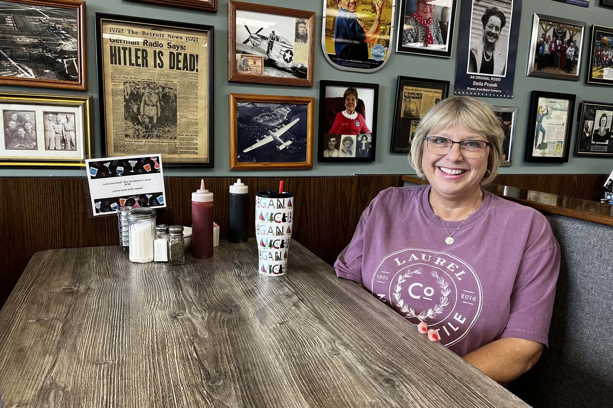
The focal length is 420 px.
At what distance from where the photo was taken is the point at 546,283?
117 cm

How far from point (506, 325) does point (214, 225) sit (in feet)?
3.57

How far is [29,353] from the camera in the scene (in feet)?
2.73

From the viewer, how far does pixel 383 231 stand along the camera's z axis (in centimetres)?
143

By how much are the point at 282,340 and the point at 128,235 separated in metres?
0.82

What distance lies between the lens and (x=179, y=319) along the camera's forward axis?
1.01 metres

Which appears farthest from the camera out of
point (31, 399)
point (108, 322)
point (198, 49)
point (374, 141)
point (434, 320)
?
point (374, 141)

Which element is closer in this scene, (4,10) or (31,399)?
(31,399)

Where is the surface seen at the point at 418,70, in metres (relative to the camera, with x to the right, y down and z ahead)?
(0.57, -0.68, 2.13)

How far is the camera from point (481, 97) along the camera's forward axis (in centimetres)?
229

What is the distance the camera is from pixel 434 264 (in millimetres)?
1306

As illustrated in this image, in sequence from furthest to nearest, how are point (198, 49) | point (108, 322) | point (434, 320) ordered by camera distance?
1. point (198, 49)
2. point (434, 320)
3. point (108, 322)

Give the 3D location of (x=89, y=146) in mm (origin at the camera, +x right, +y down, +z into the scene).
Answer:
(-842, -225, 1628)

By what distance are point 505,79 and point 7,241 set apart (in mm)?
2484

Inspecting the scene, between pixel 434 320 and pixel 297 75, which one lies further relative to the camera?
pixel 297 75

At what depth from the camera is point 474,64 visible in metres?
2.23

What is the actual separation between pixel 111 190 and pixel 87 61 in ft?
1.62

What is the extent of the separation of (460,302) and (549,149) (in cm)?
170

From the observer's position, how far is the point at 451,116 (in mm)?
1367

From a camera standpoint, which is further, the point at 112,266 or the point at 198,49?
the point at 198,49

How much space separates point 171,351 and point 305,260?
0.72 meters

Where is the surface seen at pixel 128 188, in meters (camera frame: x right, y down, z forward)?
(-0.70, -0.06, 1.66)

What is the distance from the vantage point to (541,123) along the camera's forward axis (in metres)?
2.44
